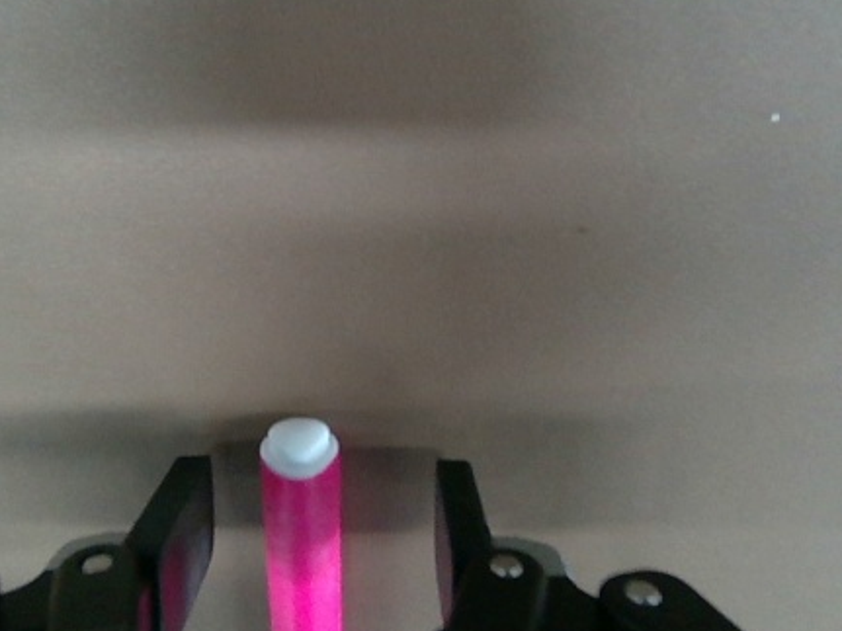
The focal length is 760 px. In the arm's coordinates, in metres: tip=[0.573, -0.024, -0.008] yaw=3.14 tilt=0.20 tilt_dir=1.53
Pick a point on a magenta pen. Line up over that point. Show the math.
Magenta pen: pixel (299, 577)
Where the gripper would land: (328, 500)
Offset right in the picture ≈ -0.004 m
Offset up in the picture ≈ -0.005 m
Picture right, in the arm's axes = (cos(yaw), sin(yaw)) = (cos(3.14), sin(3.14)) = (-1.000, 0.002)
Picture up, in the arm's axes = (-sin(yaw), cos(yaw)) = (-0.002, -1.000)
Move = offset right · picture right + offset up · picture up = -0.004 · (-1.000, 0.002) + (-0.005) · (-0.002, -1.000) = (0.004, 0.005) m
Goal = tip + move = (0.573, -0.024) + (0.004, 0.005) = (0.577, -0.019) m
Length of the move = √(0.004² + 0.005²) = 0.006 m
Lined up already (within 0.02 m)? 0.006 < 0.02, so yes
